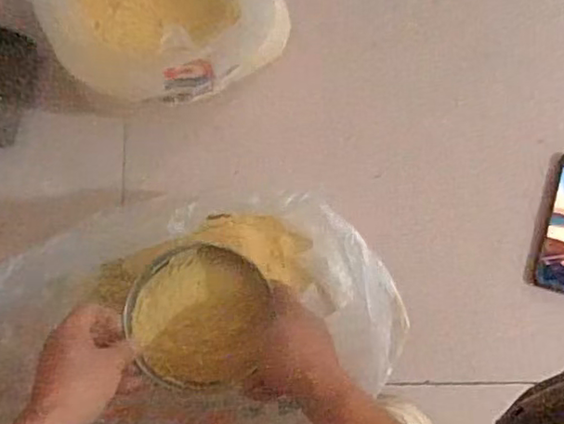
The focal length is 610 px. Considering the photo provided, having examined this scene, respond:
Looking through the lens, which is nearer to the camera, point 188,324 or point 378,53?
point 188,324

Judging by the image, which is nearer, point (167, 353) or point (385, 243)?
point (167, 353)

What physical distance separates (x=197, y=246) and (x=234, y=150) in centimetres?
18.9

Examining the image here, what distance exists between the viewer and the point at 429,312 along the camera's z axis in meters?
0.73

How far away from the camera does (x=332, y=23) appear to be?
780 millimetres

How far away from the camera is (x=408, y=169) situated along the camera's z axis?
2.479 feet

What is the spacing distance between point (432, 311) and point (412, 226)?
0.11m

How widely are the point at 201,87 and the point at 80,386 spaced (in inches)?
13.36

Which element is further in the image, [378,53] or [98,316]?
[378,53]

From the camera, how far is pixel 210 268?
62.0 cm

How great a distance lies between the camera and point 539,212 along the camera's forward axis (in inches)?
28.33

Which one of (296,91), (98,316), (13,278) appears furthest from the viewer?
(296,91)

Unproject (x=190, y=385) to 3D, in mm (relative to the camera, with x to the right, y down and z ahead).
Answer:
(-89, 167, 593)

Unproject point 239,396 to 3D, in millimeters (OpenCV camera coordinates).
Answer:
(-41, 176, 584)

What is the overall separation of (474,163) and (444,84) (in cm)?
10.5

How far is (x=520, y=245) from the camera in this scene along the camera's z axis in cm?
72.0

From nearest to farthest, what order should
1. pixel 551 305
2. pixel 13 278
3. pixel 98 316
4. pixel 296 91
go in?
pixel 13 278 → pixel 98 316 → pixel 551 305 → pixel 296 91

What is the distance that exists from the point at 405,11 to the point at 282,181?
10.37 inches

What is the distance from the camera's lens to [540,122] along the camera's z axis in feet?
2.43

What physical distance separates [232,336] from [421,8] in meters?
0.47

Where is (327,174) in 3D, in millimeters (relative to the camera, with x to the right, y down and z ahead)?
(57, -47, 770)

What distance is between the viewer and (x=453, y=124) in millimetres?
752

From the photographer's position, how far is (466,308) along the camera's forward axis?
0.73 m
